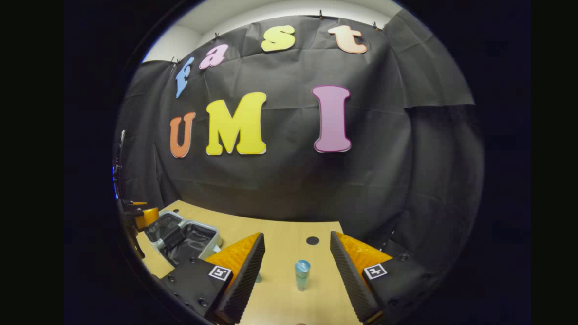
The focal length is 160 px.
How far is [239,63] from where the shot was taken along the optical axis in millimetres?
679

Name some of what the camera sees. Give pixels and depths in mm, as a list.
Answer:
- suitcase (186, 237): 504 mm
- blue-capped tube (302, 273): 269 mm

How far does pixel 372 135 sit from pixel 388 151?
111mm

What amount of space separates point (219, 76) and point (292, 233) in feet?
3.296

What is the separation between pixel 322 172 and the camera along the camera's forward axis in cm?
69.0

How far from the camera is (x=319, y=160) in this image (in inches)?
26.82

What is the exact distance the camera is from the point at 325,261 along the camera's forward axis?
448 mm

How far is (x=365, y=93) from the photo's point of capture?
2.003 ft

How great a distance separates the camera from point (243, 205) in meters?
0.787

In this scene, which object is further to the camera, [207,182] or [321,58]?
[207,182]

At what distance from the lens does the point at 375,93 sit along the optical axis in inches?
24.11

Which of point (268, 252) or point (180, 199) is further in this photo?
point (180, 199)

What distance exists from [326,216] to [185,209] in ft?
2.899

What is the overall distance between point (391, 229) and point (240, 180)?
0.880 metres

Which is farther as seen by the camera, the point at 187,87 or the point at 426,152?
the point at 187,87

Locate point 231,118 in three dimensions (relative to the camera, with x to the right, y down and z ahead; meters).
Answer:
(-0.282, -0.247, 0.725)

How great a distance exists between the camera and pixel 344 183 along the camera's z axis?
0.685 meters

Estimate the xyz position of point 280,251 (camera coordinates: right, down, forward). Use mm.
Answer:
(-35, 386, 528)
